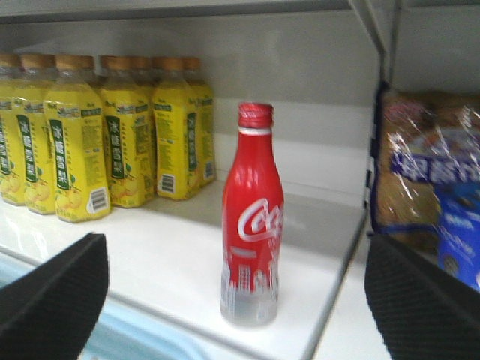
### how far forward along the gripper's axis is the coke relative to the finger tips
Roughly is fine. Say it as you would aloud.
fifteen centimetres

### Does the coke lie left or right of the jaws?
right

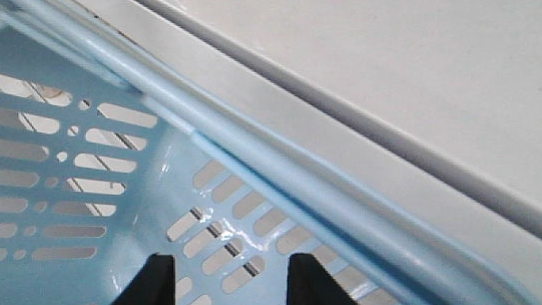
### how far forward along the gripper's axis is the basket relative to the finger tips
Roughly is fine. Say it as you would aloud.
eighteen centimetres

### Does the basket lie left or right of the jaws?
left

